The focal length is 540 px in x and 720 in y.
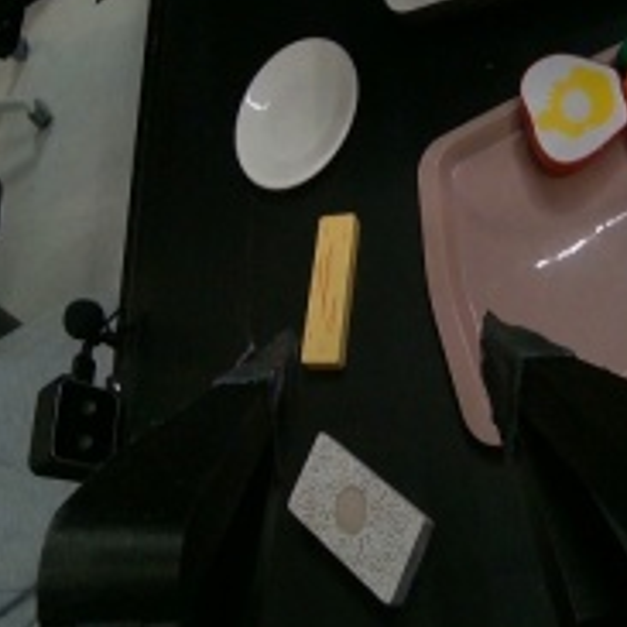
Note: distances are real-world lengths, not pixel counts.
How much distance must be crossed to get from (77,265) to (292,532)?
1440 millimetres

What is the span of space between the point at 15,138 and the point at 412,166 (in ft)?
6.714

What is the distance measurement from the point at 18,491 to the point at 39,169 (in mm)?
1503

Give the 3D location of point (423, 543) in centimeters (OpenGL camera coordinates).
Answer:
(5.5, -8.6, -26.8)

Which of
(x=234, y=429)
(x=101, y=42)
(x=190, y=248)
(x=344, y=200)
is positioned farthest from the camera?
(x=101, y=42)

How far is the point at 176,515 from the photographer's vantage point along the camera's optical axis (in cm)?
7.6

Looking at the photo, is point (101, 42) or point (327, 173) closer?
point (327, 173)

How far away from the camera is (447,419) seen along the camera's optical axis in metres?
0.286

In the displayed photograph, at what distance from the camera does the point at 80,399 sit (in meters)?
0.374

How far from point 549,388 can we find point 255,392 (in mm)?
58

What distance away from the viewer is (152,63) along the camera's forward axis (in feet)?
1.715

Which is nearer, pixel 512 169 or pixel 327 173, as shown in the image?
pixel 512 169

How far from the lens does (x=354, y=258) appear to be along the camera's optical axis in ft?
1.109

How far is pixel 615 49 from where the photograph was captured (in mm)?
286

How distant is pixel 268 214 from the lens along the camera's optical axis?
0.392 m

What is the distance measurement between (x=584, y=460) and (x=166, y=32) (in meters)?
0.529

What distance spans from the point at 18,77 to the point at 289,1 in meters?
2.094

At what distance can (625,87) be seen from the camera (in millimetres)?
268

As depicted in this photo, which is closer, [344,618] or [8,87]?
[344,618]

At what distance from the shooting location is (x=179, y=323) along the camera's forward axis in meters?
0.403

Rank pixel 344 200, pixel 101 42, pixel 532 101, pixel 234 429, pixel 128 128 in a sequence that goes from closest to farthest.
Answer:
pixel 234 429 < pixel 532 101 < pixel 344 200 < pixel 128 128 < pixel 101 42

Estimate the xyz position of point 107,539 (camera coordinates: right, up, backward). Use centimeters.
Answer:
(-2.7, -2.3, -7.5)

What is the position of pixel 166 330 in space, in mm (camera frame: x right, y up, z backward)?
(-107, -9, -408)
